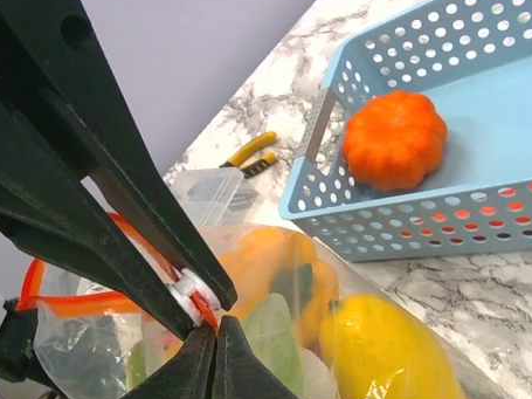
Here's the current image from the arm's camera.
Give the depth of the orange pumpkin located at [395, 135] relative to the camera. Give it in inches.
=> Approx. 14.2 in.
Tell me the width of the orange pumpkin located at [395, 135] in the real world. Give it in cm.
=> Approx. 7.8 cm.
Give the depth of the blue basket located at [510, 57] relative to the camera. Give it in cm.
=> Approx. 38.5 cm.
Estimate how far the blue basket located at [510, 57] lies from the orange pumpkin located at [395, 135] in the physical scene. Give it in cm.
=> Approx. 13.2 cm.
